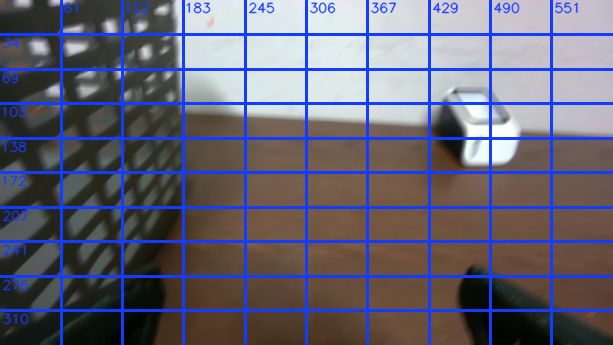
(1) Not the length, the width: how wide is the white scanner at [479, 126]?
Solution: Approximately 12.1 cm
